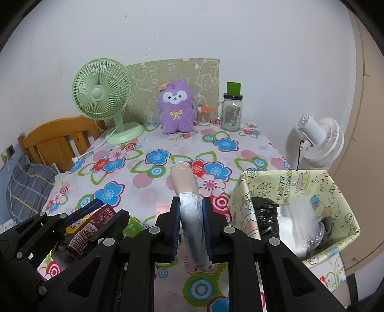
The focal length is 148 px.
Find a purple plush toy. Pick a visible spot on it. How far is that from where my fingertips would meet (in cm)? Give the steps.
Where the fingertips would meet: pixel (192, 205), depth ~ 12.9 cm
Purple plush toy: pixel (177, 107), depth ~ 50.6 cm
Ahead = object depth - fingertip depth = 50.6 - 12.9 = 37.7 cm
Right of the fingertips ~ -4.8 cm
Down from the fingertips ~ -24.1 cm
Total distance = sqrt(ahead**2 + right**2 + down**2) = sqrt(37.7**2 + (-4.8)**2 + (-24.1)**2) = 45.0 cm
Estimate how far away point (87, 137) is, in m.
0.660
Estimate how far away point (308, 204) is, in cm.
20.7
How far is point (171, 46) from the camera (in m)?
0.456
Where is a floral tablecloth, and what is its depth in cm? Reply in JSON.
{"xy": [153, 168], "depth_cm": 38.2}
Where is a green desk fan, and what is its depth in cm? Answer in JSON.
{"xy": [101, 93], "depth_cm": 35.1}
